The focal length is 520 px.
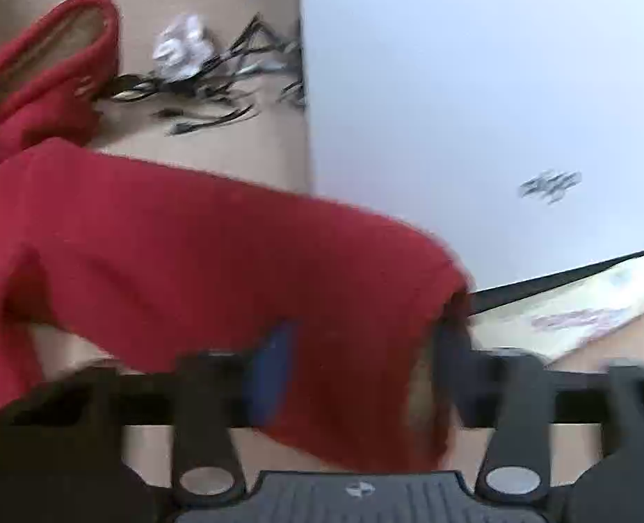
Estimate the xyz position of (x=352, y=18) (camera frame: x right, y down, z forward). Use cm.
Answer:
(0.9, -7.6, 15.1)

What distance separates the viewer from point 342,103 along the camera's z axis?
0.167 meters

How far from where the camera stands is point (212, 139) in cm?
45.1

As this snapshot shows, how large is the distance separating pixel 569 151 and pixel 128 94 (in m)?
0.493

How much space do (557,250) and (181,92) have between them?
427mm

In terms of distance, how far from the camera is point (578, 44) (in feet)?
0.565

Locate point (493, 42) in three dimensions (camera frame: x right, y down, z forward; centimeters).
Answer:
(6.0, -7.7, 16.6)

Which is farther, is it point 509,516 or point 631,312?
point 631,312

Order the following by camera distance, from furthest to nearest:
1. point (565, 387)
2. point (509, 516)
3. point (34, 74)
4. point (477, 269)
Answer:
1. point (34, 74)
2. point (477, 269)
3. point (565, 387)
4. point (509, 516)

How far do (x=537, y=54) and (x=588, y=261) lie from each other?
0.120 m

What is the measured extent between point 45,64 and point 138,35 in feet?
0.626

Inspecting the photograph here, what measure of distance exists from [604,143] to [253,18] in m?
0.448

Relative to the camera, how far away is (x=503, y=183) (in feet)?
0.666

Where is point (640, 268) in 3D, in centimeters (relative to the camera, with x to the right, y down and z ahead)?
(16.9, 0.7, 24.1)

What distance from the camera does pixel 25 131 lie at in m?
0.373

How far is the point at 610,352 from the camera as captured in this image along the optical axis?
0.733 feet

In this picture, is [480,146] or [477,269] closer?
[480,146]

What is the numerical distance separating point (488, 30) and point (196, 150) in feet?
1.050

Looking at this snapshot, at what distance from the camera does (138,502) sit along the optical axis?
0.055m

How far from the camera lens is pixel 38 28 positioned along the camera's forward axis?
34.7 centimetres

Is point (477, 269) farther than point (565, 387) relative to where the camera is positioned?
Yes

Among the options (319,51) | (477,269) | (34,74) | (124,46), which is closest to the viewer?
(319,51)

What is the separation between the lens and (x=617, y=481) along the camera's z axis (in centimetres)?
5.3
